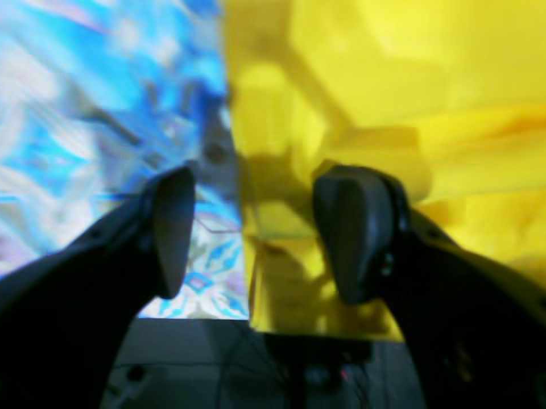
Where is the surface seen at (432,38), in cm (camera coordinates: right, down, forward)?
(5.8, -6.0, 11.2)

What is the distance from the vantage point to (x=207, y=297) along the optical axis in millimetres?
169

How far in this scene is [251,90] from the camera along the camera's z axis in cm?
12.1

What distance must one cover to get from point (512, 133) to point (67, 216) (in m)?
0.206

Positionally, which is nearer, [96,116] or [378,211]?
[378,211]

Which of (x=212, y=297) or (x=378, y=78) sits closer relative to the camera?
(x=378, y=78)

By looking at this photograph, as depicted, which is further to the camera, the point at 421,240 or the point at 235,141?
the point at 235,141

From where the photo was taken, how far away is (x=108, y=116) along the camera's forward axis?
13.5 cm

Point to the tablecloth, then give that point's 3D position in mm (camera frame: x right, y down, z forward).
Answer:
(45,142), at (-106, -29, 143)

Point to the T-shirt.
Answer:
[443,84]

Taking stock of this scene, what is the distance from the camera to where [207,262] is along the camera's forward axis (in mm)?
160

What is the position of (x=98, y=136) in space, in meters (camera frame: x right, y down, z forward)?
(-0.079, -0.031, 0.139)

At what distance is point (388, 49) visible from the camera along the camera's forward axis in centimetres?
11.4

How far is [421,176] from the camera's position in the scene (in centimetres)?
11.9

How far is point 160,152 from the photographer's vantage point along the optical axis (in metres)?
0.139

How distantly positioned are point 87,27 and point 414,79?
12.8cm

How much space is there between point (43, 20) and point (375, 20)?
5.03 inches

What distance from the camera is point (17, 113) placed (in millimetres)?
139

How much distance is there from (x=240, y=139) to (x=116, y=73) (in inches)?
2.25
